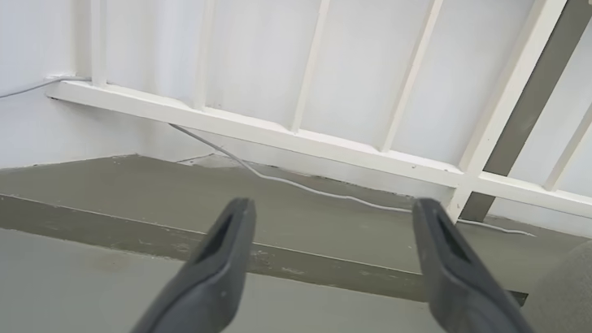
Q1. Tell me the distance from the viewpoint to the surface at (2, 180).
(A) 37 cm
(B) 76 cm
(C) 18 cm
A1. (B) 76 cm

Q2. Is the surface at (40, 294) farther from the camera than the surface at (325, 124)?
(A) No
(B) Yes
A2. (A) No

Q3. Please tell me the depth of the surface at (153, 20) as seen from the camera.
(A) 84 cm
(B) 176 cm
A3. (A) 84 cm

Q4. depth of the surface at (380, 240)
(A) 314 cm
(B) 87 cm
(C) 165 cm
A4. (B) 87 cm

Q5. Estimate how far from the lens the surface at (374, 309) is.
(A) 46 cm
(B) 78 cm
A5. (B) 78 cm

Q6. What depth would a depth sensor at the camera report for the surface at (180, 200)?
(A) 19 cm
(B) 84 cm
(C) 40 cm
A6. (B) 84 cm

